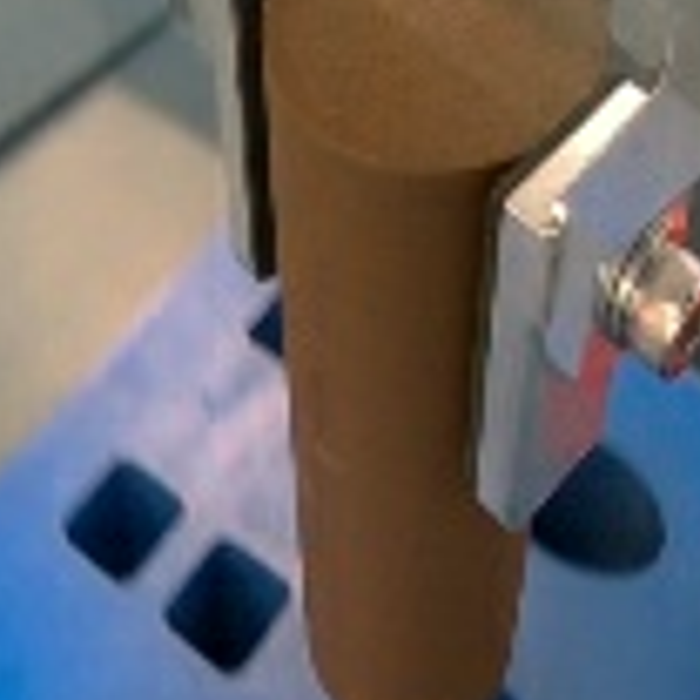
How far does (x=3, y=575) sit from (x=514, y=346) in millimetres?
163

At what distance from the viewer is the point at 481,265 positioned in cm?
12.2

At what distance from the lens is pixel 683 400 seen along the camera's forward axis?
270 mm

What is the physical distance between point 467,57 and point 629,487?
0.521 ft

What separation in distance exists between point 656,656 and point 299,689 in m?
0.079

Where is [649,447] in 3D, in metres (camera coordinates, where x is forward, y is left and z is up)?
(0.260, -0.075, -0.019)

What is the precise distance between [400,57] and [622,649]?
0.140 metres

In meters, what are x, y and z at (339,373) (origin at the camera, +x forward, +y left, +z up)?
(0.134, 0.001, -0.003)

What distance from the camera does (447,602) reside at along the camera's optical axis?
15.8cm

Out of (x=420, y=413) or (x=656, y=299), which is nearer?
(x=656, y=299)

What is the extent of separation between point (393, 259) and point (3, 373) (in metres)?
0.253

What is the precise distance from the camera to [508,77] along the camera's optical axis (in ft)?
0.397

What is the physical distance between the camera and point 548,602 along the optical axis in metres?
0.236

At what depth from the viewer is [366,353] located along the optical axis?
0.130 metres

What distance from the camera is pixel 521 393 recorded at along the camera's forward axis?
0.119 m

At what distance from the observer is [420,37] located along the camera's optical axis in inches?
4.92

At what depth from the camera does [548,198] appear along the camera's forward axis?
0.355ft

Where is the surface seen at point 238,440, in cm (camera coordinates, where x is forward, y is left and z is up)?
(26.3, 2.8, -1.7)

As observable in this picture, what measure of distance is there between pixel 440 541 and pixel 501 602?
2.3 centimetres
